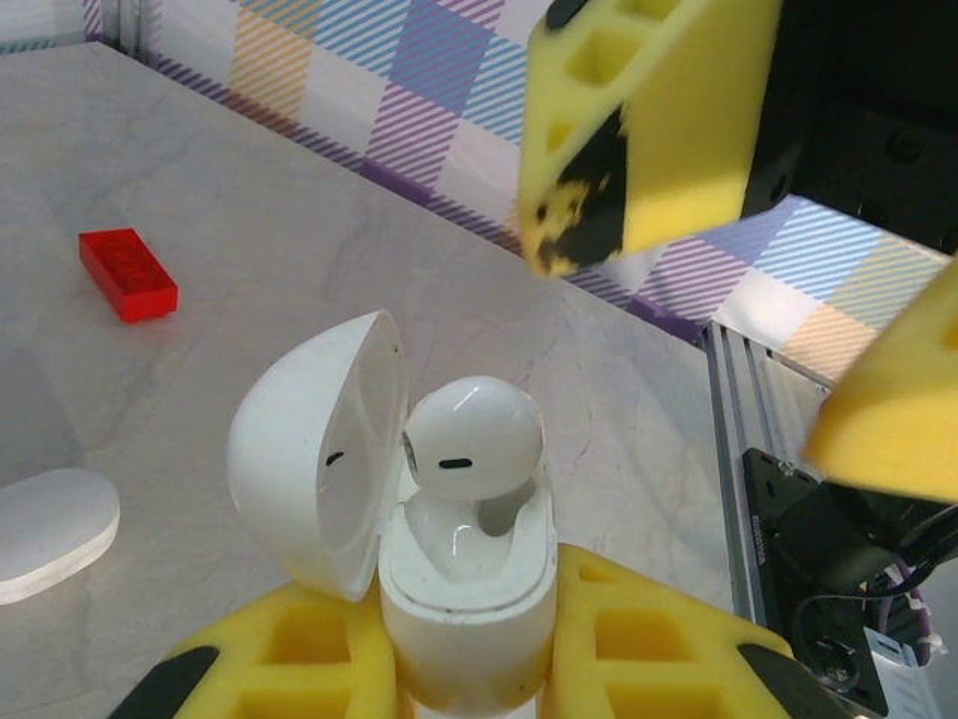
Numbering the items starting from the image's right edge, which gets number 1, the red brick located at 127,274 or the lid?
the lid
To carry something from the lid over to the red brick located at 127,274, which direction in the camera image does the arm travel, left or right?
left
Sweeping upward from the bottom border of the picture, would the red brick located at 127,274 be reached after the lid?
yes
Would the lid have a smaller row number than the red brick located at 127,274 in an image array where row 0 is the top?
no
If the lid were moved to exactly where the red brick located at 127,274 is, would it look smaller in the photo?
yes
